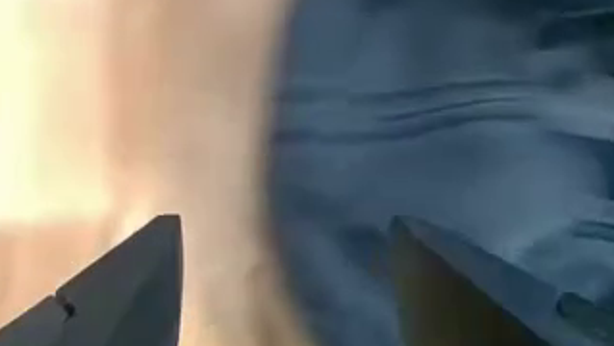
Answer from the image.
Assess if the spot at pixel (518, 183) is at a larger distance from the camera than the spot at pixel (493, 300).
Yes.

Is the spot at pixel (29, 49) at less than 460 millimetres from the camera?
Yes.

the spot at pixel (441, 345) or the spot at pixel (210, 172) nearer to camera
The spot at pixel (441, 345).

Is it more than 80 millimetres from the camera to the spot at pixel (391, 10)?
Yes.

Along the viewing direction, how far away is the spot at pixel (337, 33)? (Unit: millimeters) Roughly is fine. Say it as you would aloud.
One hundred seventy-seven millimetres.

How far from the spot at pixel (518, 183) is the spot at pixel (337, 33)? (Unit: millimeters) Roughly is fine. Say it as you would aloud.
Sixty-three millimetres.

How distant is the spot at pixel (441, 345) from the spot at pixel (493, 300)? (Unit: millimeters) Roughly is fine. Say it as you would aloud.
Sixteen millimetres.

